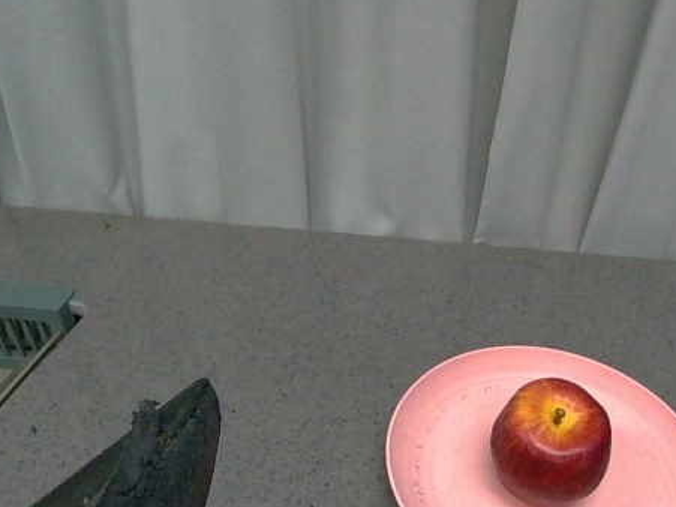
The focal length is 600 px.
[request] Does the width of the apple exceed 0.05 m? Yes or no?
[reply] Yes
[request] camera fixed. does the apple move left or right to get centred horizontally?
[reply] left
